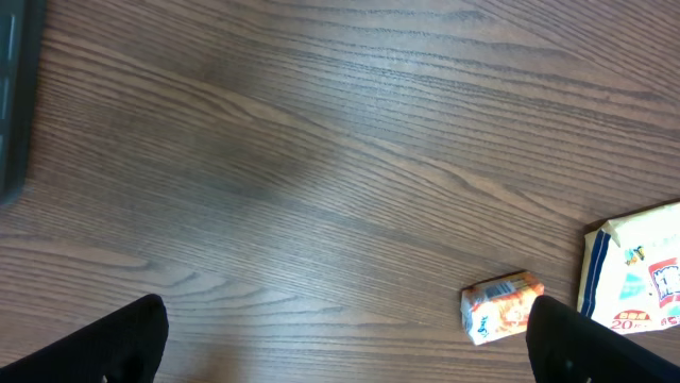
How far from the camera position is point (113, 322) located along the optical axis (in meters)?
0.076

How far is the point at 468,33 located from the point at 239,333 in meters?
0.336

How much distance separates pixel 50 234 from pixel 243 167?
171mm

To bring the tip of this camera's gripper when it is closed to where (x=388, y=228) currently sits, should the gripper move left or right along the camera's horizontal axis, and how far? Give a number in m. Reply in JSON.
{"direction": "right", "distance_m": 0.044}

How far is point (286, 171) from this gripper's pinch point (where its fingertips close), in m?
0.206

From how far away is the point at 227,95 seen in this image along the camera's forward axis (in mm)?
266

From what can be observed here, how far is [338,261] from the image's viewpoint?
322 mm

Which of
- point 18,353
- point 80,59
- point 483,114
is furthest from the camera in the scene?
point 18,353

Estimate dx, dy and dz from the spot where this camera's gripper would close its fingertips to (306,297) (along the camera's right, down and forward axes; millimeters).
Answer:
(-32, 67, 236)

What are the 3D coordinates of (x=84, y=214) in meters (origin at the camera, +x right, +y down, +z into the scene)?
(-0.211, 0.018, 0.281)

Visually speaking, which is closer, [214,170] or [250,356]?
[214,170]

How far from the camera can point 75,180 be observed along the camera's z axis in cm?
27.2

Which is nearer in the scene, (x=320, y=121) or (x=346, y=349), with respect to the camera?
(x=320, y=121)

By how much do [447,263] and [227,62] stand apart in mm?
264

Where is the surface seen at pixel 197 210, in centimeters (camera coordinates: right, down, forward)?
(-12.2, 1.5, 29.1)

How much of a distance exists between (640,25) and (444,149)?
189 millimetres

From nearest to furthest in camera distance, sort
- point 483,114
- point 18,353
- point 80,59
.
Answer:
point 80,59, point 483,114, point 18,353

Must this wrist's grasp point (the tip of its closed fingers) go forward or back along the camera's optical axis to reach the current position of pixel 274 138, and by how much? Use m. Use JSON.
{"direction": "forward", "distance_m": 0.185}

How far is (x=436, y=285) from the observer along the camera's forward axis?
1.127 ft

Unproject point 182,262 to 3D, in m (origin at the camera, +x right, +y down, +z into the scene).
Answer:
(-0.141, 0.062, 0.305)

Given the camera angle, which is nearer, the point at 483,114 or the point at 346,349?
the point at 483,114

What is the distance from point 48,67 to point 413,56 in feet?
0.885

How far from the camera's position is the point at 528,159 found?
311mm

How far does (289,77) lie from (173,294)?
8.63 inches

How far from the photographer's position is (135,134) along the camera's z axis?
26.7 cm

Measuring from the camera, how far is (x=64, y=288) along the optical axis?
30.0 cm

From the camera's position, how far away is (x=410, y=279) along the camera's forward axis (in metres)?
0.338
